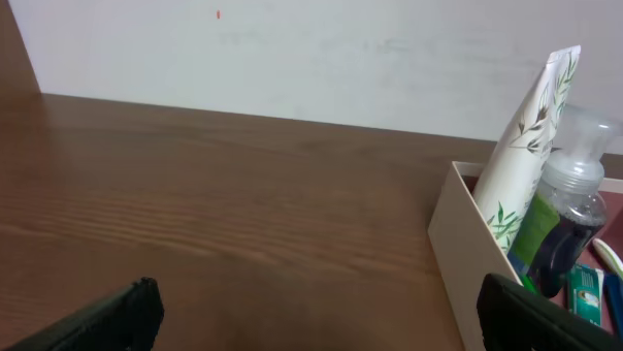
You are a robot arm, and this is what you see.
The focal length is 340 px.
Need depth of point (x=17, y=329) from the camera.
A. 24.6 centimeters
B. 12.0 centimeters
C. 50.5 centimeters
A.

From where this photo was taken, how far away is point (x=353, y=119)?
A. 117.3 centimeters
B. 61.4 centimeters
B.

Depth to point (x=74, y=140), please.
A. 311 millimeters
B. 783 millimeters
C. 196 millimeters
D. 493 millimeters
D.

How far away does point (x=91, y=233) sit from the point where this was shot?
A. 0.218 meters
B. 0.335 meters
B.

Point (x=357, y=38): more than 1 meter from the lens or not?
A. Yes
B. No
B.

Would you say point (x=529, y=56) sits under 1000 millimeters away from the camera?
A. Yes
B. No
A.

